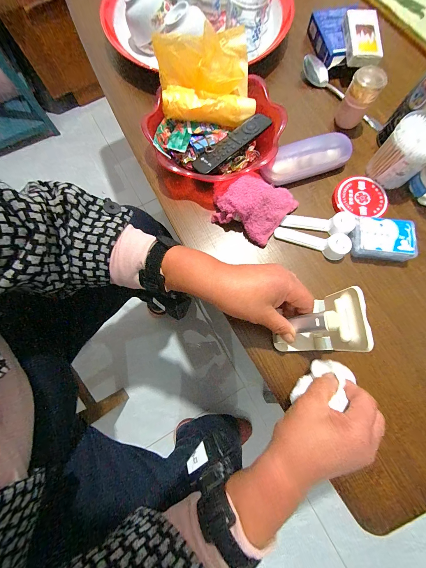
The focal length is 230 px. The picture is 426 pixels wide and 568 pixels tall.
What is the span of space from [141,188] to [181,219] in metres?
1.057

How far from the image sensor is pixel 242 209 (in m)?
0.329

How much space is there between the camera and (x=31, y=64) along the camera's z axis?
95.0 cm

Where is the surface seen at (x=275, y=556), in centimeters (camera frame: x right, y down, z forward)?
(19.5, 85.3, 71.3)

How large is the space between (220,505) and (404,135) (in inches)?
19.81

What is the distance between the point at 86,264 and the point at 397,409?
1.442ft

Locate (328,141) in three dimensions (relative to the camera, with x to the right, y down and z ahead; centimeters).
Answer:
(18.3, -22.5, 36.1)

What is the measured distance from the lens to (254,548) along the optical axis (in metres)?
0.208

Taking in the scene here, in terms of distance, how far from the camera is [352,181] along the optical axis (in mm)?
368

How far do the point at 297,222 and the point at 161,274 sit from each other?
229 millimetres

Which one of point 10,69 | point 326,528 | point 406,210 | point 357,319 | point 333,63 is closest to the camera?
point 357,319

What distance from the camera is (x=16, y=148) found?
1.046 meters

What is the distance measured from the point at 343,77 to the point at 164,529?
72.7cm

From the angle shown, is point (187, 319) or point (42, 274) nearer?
point (42, 274)

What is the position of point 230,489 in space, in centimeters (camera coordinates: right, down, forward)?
(1.8, 21.4, 23.8)

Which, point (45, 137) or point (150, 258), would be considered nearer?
point (150, 258)

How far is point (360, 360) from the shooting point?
1.015 feet

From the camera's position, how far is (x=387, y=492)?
0.272 m

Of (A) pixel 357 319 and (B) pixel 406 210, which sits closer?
(A) pixel 357 319

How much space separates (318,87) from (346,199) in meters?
0.248

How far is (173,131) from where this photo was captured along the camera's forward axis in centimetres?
37.1

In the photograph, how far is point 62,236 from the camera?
0.270m

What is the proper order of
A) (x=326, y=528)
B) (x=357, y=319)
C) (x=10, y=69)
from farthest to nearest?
(x=10, y=69), (x=326, y=528), (x=357, y=319)
